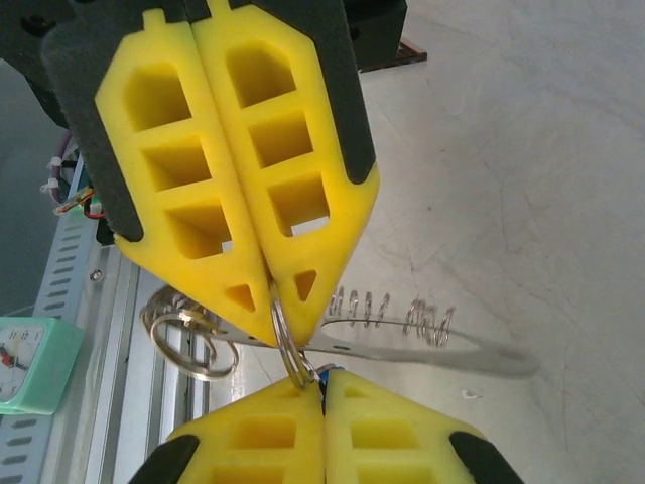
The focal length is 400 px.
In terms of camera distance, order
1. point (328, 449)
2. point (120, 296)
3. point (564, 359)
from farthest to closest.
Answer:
point (120, 296) → point (564, 359) → point (328, 449)

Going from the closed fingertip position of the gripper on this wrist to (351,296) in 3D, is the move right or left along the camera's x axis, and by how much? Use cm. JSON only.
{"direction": "right", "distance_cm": 2.2}

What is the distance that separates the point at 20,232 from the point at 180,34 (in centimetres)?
38.9

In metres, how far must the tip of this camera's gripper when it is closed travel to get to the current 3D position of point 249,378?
0.184

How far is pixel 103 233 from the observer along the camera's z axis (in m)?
0.337

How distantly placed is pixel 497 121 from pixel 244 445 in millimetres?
347

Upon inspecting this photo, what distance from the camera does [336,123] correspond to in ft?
0.232

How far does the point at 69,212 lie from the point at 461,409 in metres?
0.366

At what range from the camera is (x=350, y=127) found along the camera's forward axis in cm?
7.1

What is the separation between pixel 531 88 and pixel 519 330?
22.8cm

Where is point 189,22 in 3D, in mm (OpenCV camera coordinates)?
(-22, -38, 68)

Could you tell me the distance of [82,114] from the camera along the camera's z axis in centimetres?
6.9

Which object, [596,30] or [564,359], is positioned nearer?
[564,359]

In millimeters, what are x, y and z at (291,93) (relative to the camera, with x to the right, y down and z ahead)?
(-5, -26, 70)

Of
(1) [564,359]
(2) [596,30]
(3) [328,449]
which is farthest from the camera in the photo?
(2) [596,30]

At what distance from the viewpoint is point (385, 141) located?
34.8 centimetres

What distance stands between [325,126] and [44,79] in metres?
0.071

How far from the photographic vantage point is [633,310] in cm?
24.3

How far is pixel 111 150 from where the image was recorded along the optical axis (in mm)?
70

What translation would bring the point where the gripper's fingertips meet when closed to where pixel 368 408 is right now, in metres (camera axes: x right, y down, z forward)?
(0.008, -0.005, -0.021)

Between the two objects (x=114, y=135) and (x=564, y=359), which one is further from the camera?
(x=564, y=359)

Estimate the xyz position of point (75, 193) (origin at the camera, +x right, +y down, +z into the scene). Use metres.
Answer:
(-0.237, -0.049, 0.383)

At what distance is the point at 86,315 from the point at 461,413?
0.915ft

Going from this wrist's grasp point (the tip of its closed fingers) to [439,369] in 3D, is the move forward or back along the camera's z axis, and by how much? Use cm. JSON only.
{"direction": "forward", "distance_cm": 15.2}

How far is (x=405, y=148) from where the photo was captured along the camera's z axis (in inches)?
13.39

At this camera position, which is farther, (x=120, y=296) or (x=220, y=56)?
(x=120, y=296)

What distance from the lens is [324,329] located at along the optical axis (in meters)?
0.270
